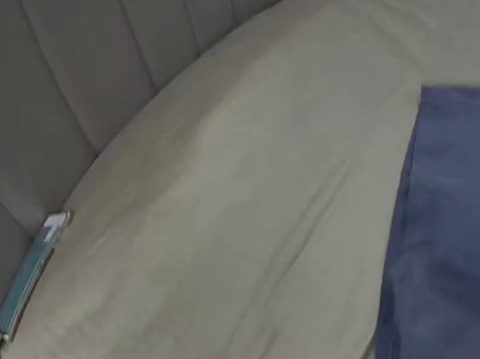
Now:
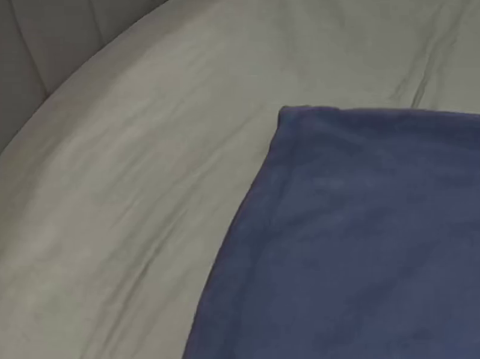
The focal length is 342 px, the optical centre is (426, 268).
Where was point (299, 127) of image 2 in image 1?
[440, 98]
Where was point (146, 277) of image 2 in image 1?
[347, 181]
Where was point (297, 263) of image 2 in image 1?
[464, 168]
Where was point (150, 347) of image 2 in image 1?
[363, 218]
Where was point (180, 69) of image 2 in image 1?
[306, 64]
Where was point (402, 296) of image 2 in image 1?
out of view
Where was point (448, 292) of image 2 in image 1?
out of view
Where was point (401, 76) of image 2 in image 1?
out of view
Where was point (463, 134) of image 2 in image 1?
out of view
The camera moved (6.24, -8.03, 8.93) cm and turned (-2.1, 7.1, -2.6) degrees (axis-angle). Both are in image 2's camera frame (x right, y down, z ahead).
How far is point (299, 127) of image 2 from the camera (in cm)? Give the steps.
In image 1: (440, 98)
Lens distortion: too large to triangulate
Estimated depth ≈ 20.4 cm
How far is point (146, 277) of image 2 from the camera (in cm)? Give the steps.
In image 1: (347, 181)
Lens distortion: too large to triangulate
Estimated depth ≈ 14.0 cm
